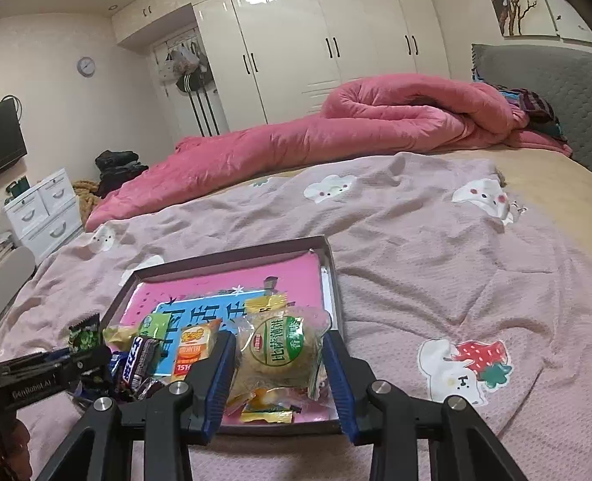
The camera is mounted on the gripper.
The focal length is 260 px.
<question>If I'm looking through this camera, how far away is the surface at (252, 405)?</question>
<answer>0.165 metres</answer>
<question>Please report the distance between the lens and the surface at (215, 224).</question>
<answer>0.461 metres</answer>
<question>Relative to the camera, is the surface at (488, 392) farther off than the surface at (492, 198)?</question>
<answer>no</answer>
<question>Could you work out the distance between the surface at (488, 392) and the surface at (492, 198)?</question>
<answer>0.291 metres</answer>
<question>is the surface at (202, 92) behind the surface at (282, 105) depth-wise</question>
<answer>yes</answer>
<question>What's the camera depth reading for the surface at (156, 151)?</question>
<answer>2.698 metres</answer>
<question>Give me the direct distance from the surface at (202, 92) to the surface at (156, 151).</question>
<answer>0.928 metres</answer>
